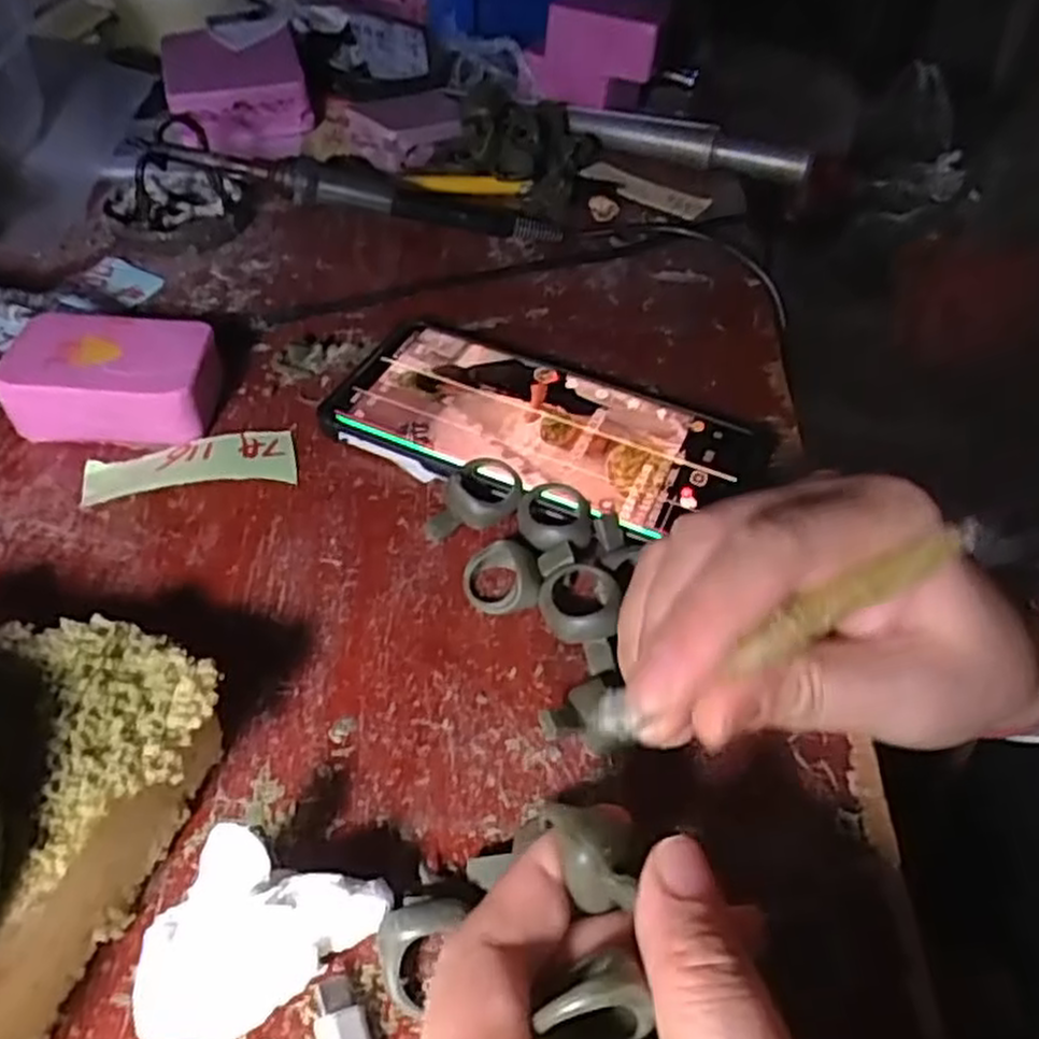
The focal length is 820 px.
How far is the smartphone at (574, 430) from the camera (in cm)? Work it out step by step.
Edges: (355, 371), (763, 483)
Real size across the line of sight ≈ 16.8 cm
Size in pixels = √((763 − 355)² + (483 − 371)²) = 423 px
Distance from the camera = focal length × real size / size in pixels = 820 × 16.8 / 423 = 32.6 cm
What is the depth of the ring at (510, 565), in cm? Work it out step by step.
Edges: (463, 577), (539, 577)
Real size across the line of sight ≈ 2.6 cm
Size in pixels = 539 − 463 = 76 px
Distance from the camera = focal length × real size / size in pixels = 820 × 2.6 / 76 = 28.1 cm
